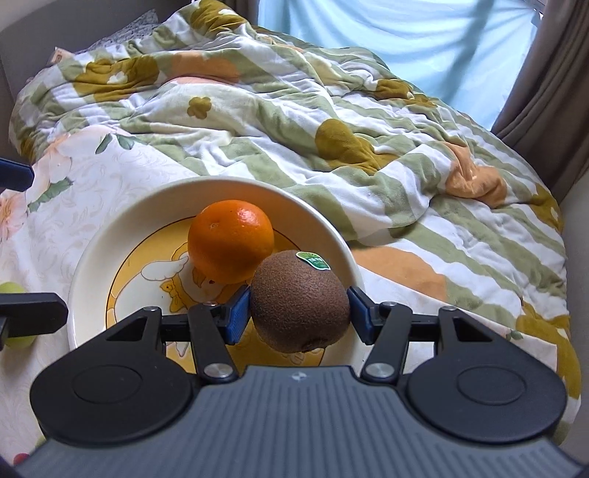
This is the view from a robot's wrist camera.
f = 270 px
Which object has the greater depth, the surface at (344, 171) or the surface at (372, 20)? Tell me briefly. The surface at (372, 20), it's more distant.
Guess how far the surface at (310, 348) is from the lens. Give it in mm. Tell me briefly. Maybe 115 mm.
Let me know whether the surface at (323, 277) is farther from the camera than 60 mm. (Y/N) Y
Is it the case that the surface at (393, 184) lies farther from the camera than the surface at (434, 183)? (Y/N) N
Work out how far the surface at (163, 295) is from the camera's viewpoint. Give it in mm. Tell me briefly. 170 mm or so.
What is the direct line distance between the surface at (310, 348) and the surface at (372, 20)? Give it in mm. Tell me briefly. Roughly 1332 mm.
